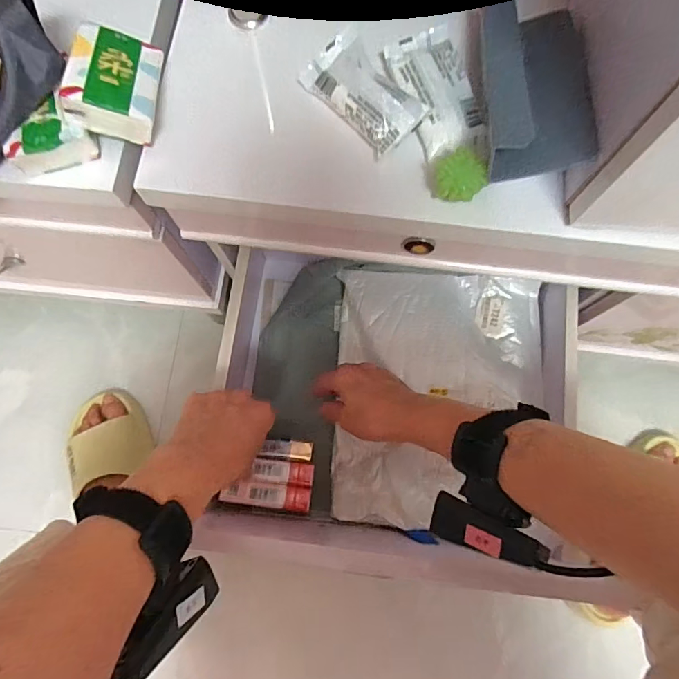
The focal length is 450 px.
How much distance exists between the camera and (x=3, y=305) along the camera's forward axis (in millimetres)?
688

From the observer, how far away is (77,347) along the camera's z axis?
67.3 centimetres

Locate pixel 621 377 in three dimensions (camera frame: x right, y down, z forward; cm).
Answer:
(40.8, 5.4, 65.3)

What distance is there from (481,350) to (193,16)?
39.2 centimetres

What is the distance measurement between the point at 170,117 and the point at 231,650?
62.1 centimetres

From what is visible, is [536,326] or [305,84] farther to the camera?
[536,326]

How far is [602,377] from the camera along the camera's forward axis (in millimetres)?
661

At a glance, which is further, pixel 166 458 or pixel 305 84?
pixel 305 84

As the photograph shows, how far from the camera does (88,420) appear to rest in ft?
2.01

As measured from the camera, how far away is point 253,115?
343mm

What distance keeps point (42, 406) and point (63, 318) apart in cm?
13.3

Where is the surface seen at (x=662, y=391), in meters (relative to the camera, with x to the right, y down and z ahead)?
(0.458, 0.073, 0.642)

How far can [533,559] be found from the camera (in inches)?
10.49

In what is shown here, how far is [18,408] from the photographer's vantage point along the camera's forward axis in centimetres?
65.7

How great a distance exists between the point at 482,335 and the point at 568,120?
239 mm

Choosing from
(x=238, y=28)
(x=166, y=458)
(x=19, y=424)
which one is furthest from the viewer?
(x=19, y=424)

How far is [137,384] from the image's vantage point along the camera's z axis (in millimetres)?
664

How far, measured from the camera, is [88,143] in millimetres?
311

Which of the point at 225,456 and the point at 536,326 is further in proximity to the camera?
the point at 536,326

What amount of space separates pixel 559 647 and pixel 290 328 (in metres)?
0.51

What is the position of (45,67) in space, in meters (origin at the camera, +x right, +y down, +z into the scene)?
(-0.189, -0.175, 0.291)

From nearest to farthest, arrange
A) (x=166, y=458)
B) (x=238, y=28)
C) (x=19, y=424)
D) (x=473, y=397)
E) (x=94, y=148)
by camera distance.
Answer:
(x=166, y=458), (x=94, y=148), (x=238, y=28), (x=473, y=397), (x=19, y=424)

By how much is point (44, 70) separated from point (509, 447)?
37.6cm
